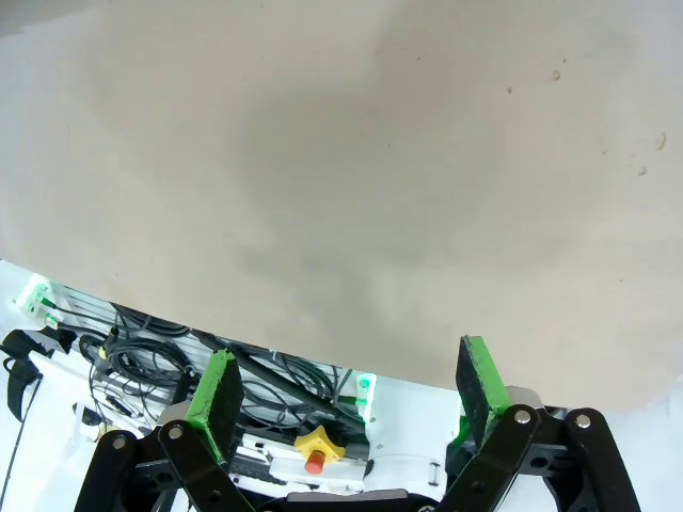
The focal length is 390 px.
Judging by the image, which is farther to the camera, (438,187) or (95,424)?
(95,424)

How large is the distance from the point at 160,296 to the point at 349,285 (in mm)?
186

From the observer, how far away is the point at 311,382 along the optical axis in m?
0.667

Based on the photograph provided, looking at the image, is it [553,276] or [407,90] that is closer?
[407,90]

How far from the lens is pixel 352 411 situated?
69.3cm

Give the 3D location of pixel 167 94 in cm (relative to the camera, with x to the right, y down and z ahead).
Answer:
(-10.4, -10.2, 19.8)

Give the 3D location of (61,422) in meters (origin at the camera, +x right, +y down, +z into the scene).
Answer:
(-1.004, 0.558, 1.039)

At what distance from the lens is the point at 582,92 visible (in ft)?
0.508

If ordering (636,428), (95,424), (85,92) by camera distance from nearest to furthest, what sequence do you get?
(85,92)
(95,424)
(636,428)

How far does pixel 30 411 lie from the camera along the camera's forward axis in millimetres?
1780

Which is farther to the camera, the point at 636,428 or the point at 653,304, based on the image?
the point at 636,428

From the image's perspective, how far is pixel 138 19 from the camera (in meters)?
0.165

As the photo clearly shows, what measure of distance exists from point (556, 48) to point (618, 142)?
0.065 meters

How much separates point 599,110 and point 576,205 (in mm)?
61

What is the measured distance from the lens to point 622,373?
0.299m

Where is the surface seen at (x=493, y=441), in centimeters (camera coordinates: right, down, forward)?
(3.6, 4.2, 8.2)

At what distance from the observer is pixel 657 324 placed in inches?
9.77

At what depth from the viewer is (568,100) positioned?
0.526 feet

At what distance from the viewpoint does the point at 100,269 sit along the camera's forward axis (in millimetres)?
330

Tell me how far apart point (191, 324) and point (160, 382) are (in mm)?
523

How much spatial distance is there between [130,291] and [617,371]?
0.483 meters

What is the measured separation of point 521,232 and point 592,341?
14.3 cm

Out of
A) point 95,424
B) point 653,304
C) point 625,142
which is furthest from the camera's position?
point 95,424
